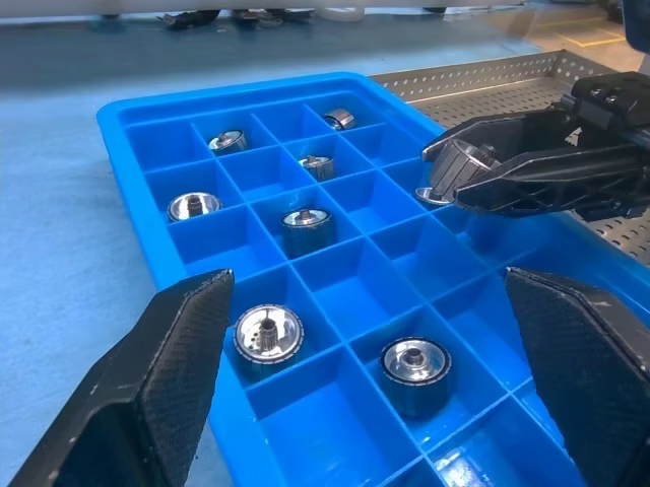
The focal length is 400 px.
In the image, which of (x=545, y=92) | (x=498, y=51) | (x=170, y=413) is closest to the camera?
(x=170, y=413)

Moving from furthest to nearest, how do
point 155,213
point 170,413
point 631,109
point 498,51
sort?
point 498,51 > point 155,213 > point 631,109 > point 170,413

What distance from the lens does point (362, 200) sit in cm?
29.9

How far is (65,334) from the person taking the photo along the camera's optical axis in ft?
0.715

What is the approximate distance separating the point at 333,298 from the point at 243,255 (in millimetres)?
66

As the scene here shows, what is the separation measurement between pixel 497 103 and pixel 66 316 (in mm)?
513

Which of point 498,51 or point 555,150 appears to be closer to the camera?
point 555,150

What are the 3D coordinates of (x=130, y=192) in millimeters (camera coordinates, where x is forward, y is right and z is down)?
(224, -111, -29)

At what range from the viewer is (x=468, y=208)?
0.175 m

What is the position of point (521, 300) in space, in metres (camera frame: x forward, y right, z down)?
(0.094, 0.046, 0.014)

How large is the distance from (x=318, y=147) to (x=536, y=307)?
0.254 metres

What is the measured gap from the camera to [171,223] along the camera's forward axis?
0.233 metres

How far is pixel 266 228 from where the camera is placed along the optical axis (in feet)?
0.859

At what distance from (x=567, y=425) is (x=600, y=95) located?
156 millimetres

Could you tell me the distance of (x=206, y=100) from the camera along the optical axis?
1.022ft

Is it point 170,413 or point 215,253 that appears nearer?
point 170,413

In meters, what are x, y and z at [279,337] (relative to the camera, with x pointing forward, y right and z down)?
(0.196, -0.023, 0.046)

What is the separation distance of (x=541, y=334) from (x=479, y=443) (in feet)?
0.401

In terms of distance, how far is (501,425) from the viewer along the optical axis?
181 mm

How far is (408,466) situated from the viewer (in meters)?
0.147

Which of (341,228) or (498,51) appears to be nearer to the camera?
(341,228)

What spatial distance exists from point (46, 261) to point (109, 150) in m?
0.082

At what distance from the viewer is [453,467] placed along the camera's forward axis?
0.176 metres
